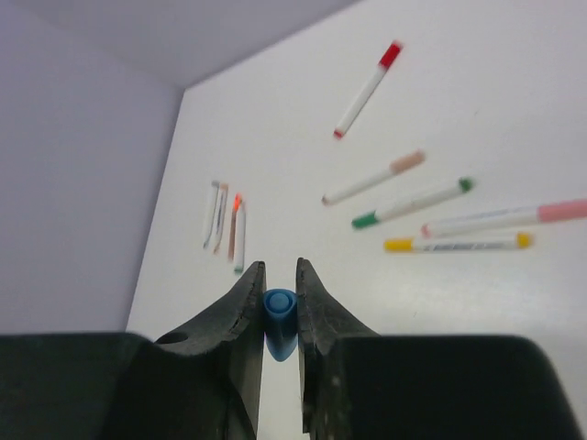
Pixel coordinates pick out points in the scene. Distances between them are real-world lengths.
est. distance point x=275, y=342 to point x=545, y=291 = 227 millimeters.
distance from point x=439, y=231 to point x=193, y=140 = 549 millimeters.
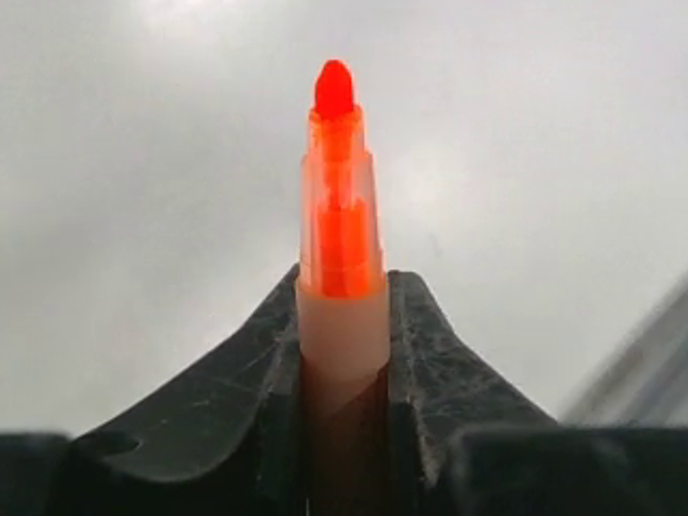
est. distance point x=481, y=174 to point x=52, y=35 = 144 millimeters.
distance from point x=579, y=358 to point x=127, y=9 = 195 millimeters.
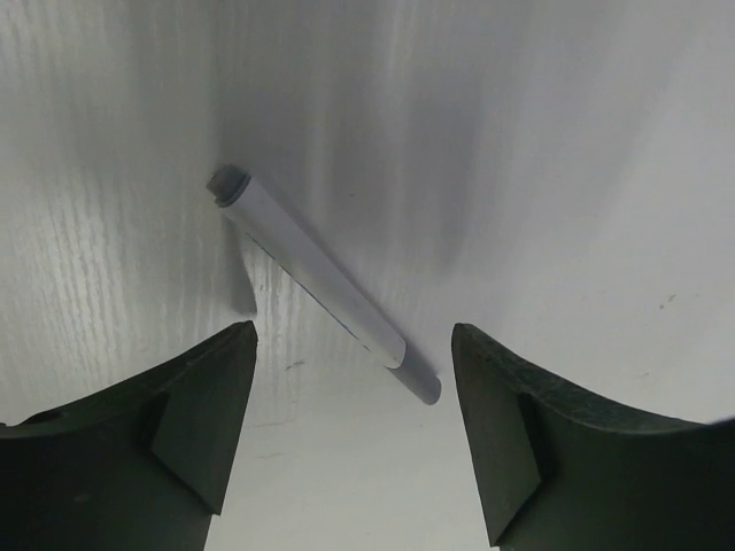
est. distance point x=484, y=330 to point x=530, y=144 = 73 millimeters.
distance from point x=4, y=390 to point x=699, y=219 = 256 millimeters.
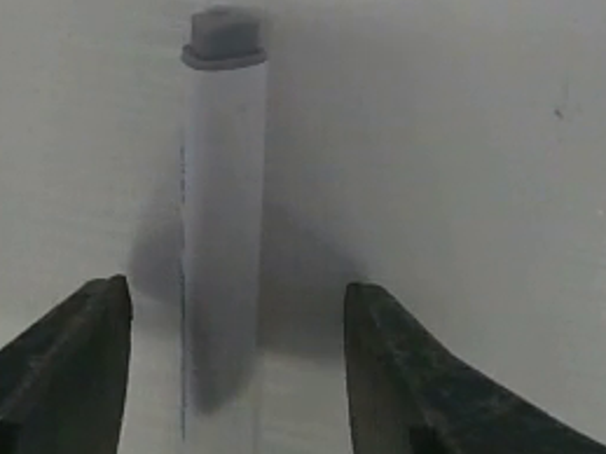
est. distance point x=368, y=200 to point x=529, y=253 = 26 millimeters.
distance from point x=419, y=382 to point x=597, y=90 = 58 millimeters.
